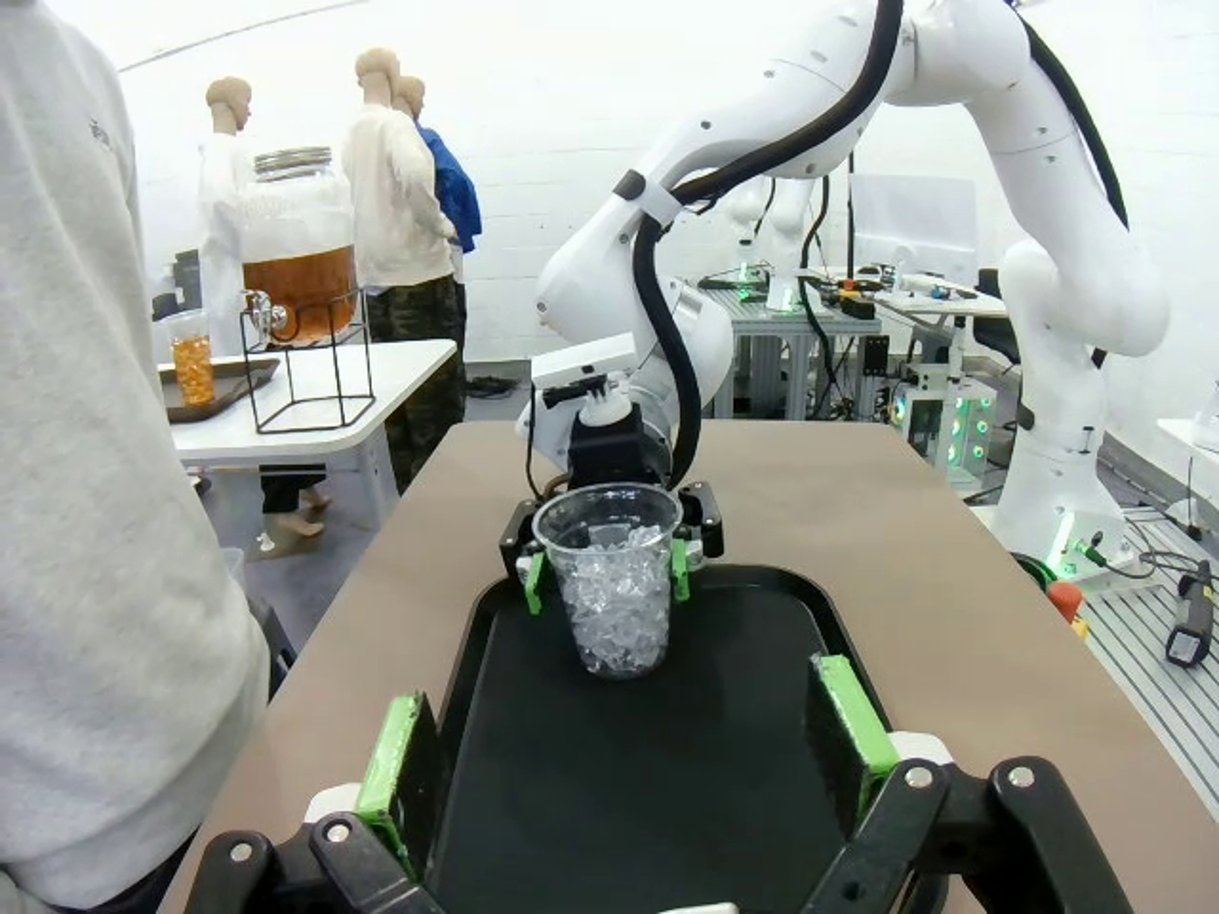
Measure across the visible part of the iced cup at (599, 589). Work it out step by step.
True span ~ 12.7 cm
Endpoints: (591, 671), (611, 484)
Span in the image = sqrt((611 - 591)**2 + (671 - 484)**2) = 188 px
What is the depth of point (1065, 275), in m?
0.574
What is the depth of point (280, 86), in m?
3.444
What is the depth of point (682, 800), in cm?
34.2
